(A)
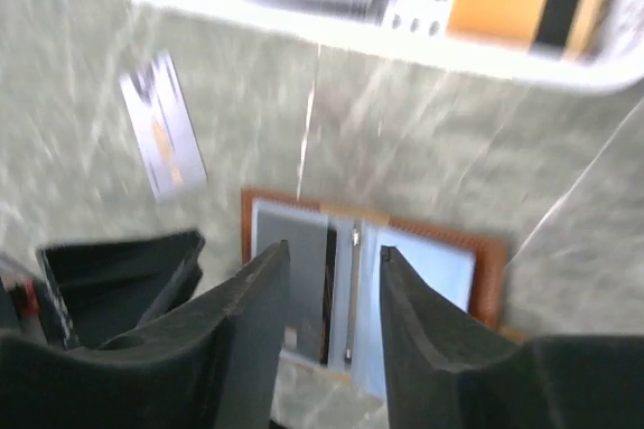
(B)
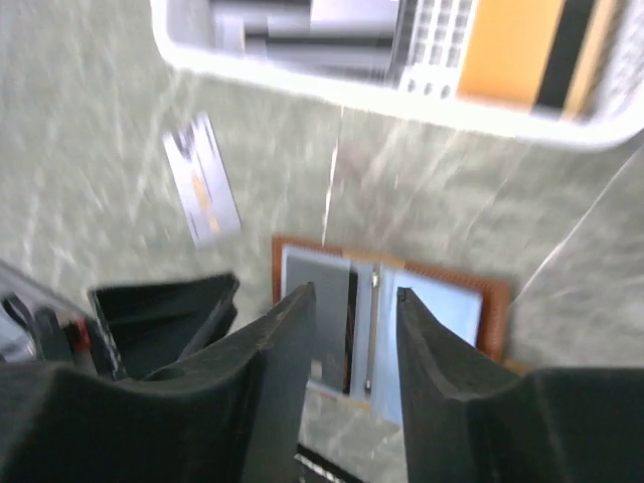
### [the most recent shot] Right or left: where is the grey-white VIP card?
left

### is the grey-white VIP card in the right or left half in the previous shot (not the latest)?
left

